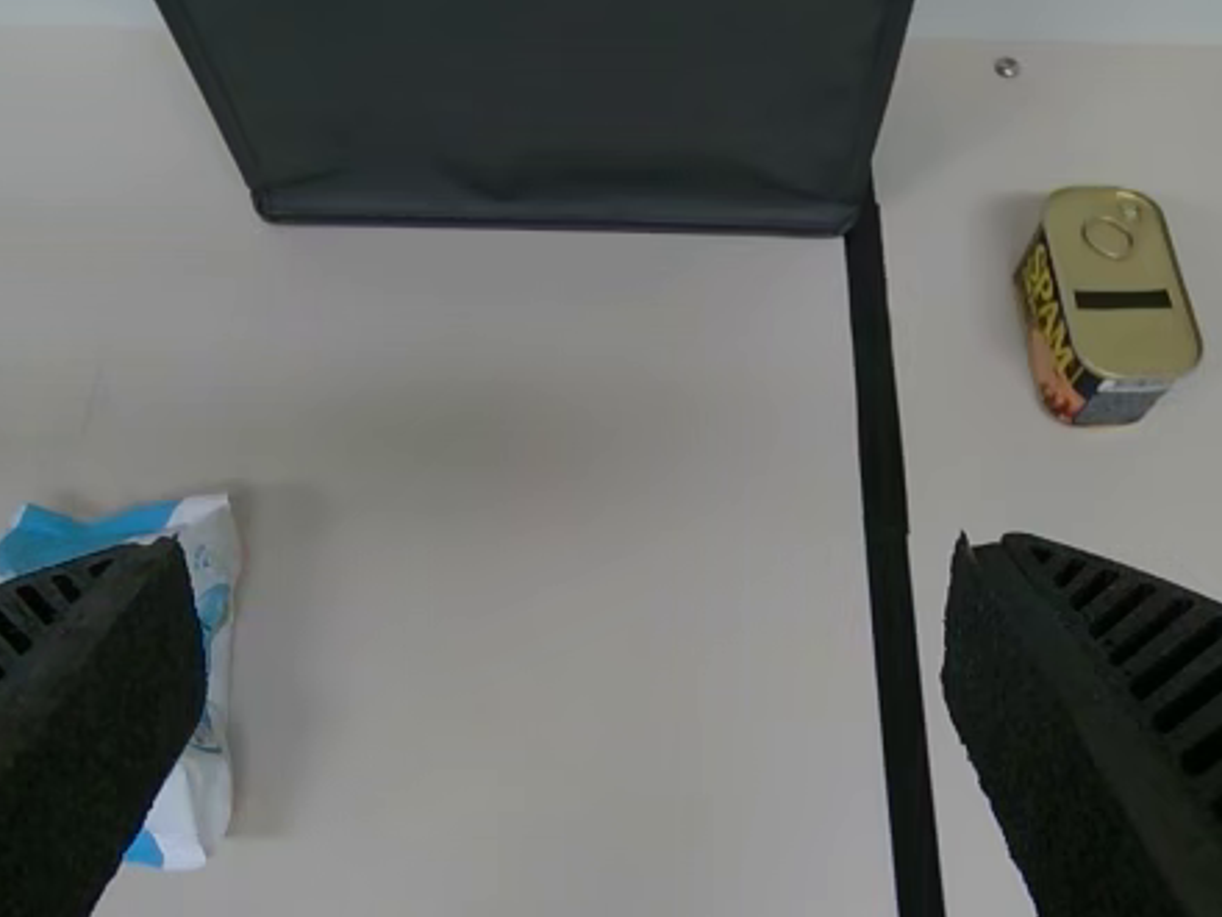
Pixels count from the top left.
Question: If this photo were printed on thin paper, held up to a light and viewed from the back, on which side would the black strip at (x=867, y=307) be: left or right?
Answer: Left.

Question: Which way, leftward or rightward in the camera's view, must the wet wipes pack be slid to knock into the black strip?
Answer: Rightward.

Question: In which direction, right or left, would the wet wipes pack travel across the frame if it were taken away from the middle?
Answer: Left.

